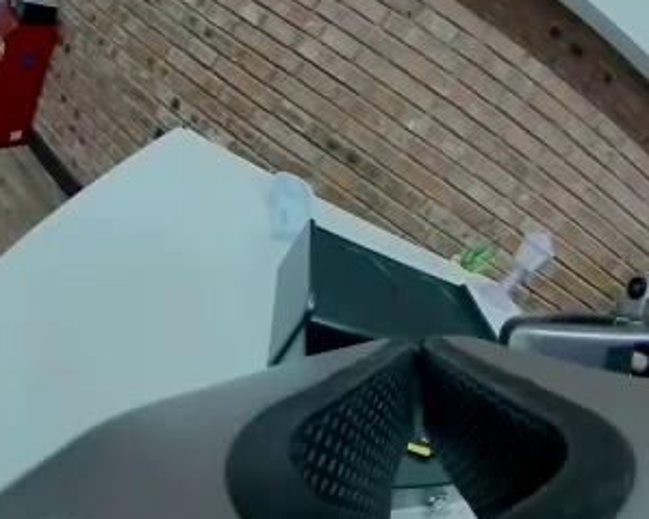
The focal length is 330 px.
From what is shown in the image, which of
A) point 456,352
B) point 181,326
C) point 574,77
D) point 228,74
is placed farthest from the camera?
point 228,74

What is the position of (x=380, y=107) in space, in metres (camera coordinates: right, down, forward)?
(0.132, -0.383, 0.759)

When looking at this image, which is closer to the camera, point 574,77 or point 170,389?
point 170,389

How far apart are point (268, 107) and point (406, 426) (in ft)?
2.95

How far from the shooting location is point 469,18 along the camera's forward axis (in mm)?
599

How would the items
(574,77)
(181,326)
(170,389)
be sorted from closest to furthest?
(170,389) → (181,326) → (574,77)

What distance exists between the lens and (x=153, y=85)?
0.94 m

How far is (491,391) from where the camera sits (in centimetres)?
7.2

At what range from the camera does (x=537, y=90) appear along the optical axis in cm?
61.8

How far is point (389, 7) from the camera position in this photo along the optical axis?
649 mm

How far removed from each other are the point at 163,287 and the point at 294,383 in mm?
266

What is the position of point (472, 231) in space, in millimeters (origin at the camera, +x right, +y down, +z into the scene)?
(392, -66, 819)

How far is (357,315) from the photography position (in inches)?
11.65

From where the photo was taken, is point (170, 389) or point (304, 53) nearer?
point (170, 389)

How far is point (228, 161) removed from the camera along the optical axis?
1.766ft

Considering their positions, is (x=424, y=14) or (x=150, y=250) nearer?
(x=150, y=250)

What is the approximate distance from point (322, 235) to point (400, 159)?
52.5cm

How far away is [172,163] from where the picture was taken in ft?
1.48

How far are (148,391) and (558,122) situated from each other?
3.016 ft

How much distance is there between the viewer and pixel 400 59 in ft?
2.28

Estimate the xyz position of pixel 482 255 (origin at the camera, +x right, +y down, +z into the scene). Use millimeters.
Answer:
(299, 1, 581)

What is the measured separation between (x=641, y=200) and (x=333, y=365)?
103.2 centimetres

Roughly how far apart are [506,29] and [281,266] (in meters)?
0.76
